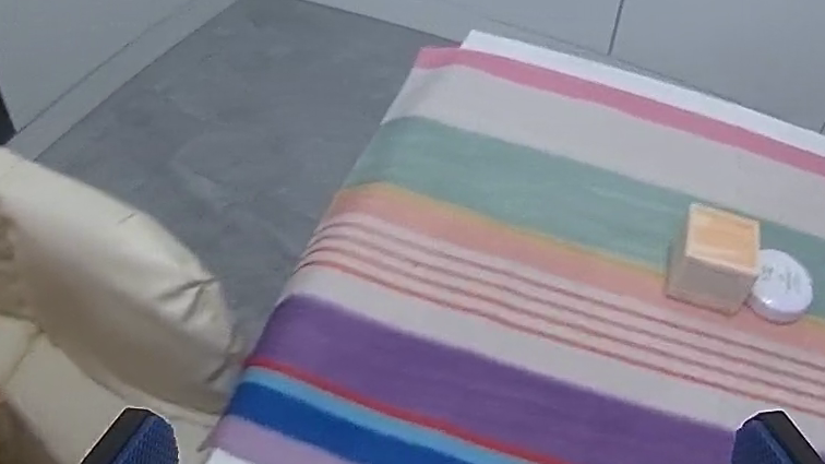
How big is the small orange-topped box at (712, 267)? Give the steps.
True size ≈ 6.5 cm
Edges: (703, 306), (727, 210)
Size in the image = √((727 - 703)² + (306 - 210)²) = 99 px
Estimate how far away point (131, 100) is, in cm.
125.6
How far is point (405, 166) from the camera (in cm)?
49.4
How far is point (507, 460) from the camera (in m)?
0.346
